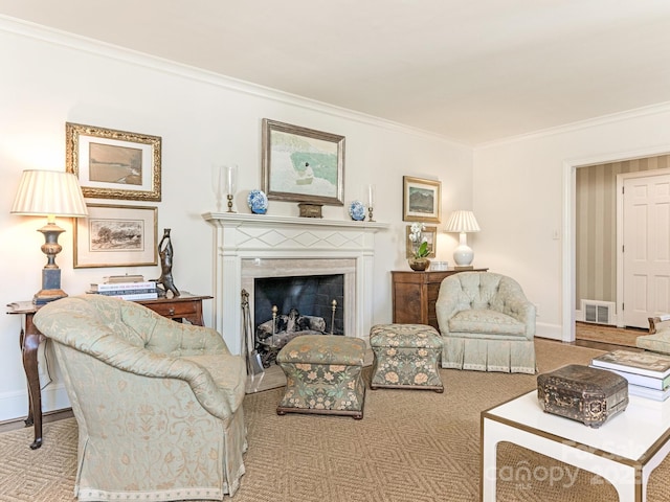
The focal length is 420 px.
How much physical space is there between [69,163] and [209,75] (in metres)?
1.24

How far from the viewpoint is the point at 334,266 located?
161 inches

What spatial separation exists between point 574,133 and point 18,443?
18.1 feet

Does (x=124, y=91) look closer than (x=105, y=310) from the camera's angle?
No

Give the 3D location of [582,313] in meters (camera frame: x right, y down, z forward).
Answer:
(3.62, 0.91, 6.17)

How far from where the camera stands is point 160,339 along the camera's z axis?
7.53ft

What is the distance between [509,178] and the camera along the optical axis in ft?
17.4

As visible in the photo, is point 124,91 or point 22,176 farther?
point 124,91

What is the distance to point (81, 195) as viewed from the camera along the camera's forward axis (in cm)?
254

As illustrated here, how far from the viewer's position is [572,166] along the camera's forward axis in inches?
187

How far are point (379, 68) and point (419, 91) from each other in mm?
610

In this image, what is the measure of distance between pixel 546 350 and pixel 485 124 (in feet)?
8.22

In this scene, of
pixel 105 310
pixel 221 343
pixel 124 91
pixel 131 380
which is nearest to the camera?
pixel 131 380

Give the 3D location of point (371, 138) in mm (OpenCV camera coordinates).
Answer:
(382, -1191, 4461)

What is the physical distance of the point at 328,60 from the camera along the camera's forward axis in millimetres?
3086

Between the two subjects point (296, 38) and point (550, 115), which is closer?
point (296, 38)

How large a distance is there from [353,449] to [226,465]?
710 millimetres

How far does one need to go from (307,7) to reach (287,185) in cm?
163

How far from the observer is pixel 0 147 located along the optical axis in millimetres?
2561

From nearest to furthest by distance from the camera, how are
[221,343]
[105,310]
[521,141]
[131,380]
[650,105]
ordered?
[131,380], [105,310], [221,343], [650,105], [521,141]

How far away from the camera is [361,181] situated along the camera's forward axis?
14.4 feet

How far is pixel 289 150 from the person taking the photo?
3805 millimetres

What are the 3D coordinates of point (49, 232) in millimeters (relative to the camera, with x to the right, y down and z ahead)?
(-1682, -108, 2486)
